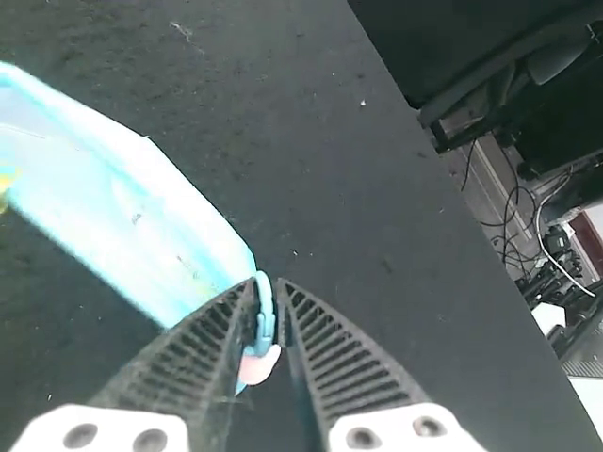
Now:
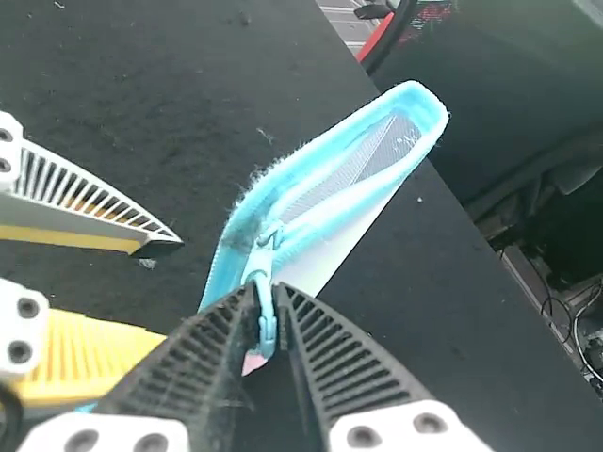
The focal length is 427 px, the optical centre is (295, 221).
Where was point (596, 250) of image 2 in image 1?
[568, 139]
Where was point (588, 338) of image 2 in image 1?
[548, 225]
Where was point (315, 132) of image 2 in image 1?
[240, 22]
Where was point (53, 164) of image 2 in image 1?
out of view
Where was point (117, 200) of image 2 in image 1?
out of view
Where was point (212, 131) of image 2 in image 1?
[114, 26]
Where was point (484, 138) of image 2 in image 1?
[452, 23]
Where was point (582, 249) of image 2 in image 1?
[554, 138]
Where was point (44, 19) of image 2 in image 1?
out of view
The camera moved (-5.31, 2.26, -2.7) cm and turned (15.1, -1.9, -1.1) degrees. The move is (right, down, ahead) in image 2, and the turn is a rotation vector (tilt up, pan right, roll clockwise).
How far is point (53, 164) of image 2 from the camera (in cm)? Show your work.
In image 1: out of view, so can't triangulate
Estimated depth ~ 17.2 cm
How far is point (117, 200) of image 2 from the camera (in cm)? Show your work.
In image 1: out of view, so can't triangulate
Estimated depth ~ 19.4 cm
